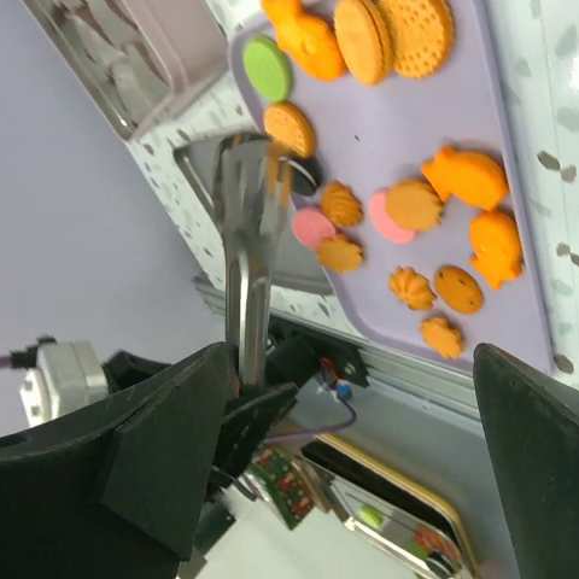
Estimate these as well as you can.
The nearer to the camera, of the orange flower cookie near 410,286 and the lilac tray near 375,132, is the lilac tray.
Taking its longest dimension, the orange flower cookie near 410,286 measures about 4.2 cm.
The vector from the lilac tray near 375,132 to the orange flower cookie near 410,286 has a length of 12.8 cm.
